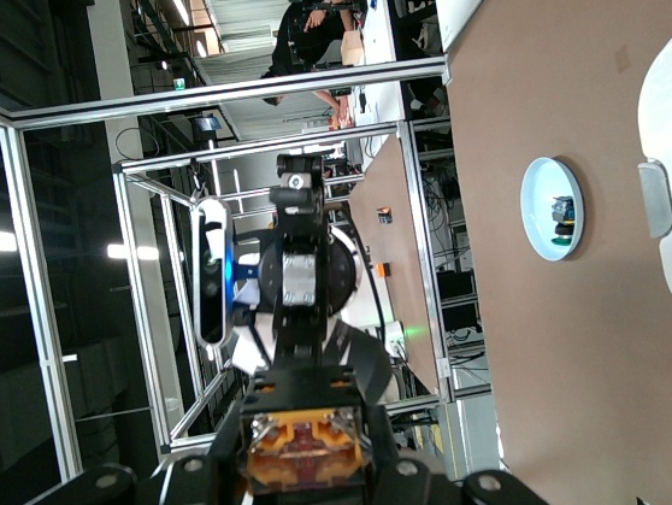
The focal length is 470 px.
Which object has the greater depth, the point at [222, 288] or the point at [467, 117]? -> The point at [467, 117], it's more distant.
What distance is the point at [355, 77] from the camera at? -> The point at [355, 77] sits about 1275 millimetres away.
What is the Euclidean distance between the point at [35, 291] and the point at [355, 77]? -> About 1016 millimetres, straight-line.
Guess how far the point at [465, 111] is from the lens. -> Close to 1193 millimetres.
